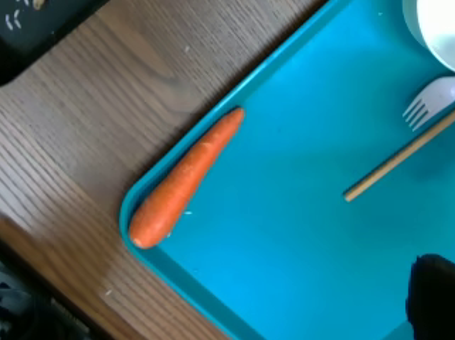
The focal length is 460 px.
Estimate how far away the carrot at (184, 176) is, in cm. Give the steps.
True span: about 13.1 cm
Edges: (136, 245), (232, 110)
Apparent span = sqrt((232 - 136)^2 + (245 - 110)^2) = 166 px
Distance = focal length * true span / apparent span = 460 * 13.1 / 166 = 36.3 cm
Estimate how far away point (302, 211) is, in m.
0.395
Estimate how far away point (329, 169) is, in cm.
38.6
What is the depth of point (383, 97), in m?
0.373
